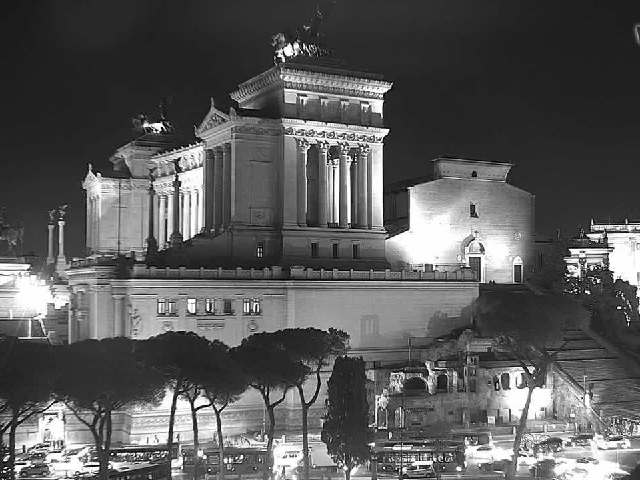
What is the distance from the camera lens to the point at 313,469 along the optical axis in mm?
50287

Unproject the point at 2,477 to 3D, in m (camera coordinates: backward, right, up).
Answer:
(-39.60, -14.70, -11.00)

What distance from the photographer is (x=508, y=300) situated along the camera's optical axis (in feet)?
236

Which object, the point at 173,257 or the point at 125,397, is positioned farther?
the point at 173,257

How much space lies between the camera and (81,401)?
149 feet

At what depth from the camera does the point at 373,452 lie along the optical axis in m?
51.7

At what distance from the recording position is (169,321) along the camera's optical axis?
203ft

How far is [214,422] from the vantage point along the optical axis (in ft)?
202

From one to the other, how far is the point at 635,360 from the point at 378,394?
24277 millimetres

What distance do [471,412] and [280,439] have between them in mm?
15059

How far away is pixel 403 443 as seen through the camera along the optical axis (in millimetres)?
53676

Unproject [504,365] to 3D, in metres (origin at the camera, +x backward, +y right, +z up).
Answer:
(-65.63, 14.21, -9.69)

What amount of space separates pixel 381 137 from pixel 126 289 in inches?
1102

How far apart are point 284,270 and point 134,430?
17.2 metres

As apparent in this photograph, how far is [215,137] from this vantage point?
7608cm

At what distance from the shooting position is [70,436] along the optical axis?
196 feet

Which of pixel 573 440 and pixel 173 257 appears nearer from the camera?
pixel 573 440

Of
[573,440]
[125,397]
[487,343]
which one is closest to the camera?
[125,397]

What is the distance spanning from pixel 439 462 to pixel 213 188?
36264 mm

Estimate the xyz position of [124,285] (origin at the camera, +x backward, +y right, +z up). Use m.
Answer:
(-61.97, -14.19, -3.26)

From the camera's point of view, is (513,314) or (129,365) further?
(513,314)

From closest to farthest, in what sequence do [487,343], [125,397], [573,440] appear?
[125,397], [573,440], [487,343]

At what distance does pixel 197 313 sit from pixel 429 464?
21.4 metres
